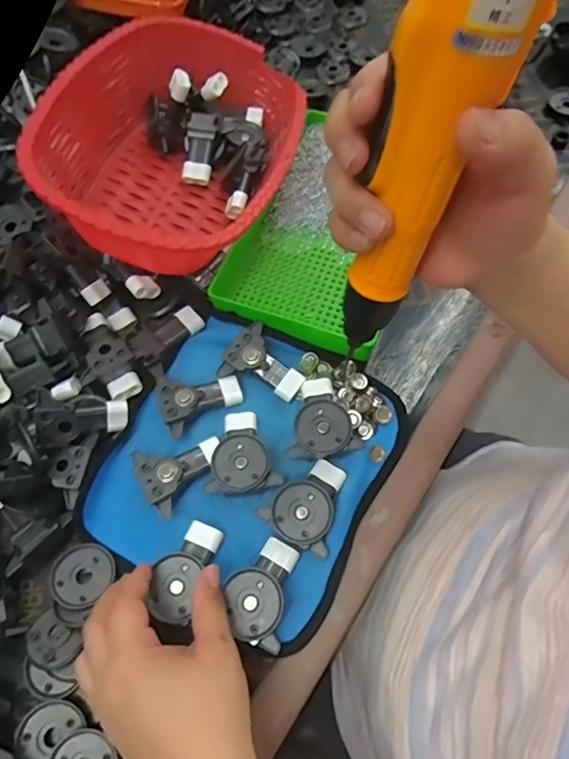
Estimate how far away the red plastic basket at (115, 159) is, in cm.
42.7
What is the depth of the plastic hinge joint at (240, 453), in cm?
36.8
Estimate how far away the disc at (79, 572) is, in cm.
34.6
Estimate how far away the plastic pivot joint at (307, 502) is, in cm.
34.8
